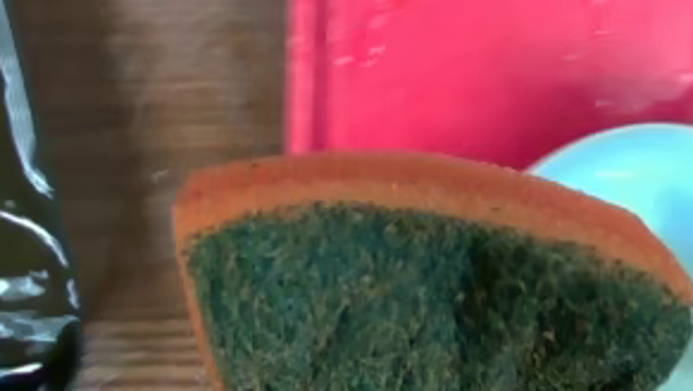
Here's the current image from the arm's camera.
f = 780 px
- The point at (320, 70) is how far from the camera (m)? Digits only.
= 0.253
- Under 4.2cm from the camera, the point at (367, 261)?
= Nope.
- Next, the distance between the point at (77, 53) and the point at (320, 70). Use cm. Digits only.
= 7.3
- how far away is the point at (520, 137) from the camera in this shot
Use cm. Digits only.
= 26.8
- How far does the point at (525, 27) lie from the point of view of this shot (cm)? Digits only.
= 26.4
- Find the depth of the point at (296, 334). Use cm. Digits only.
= 7.3
